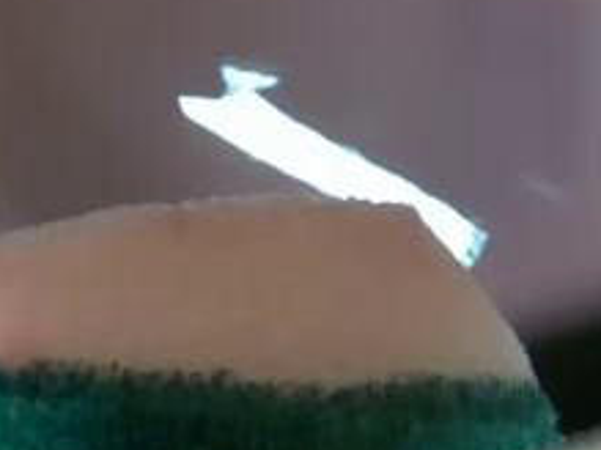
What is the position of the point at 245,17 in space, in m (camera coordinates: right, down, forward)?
(-0.012, -0.043, 0.193)

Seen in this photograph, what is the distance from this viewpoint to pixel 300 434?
2.82 inches

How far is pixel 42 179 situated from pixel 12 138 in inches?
0.44

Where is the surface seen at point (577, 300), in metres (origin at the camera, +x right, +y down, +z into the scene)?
(0.067, 0.019, 0.231)

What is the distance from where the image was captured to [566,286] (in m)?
0.229

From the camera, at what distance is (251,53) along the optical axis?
19.5cm

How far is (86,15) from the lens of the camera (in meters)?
0.186

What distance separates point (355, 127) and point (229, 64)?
0.032 m

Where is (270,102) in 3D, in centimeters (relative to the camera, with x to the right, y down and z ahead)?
(-0.7, -2.6, 20.0)

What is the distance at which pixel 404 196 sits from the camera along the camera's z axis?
0.701 feet

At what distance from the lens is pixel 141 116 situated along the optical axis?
0.643ft

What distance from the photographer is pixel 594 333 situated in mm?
230

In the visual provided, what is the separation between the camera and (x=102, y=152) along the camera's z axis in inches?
7.76

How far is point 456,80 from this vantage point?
206 mm
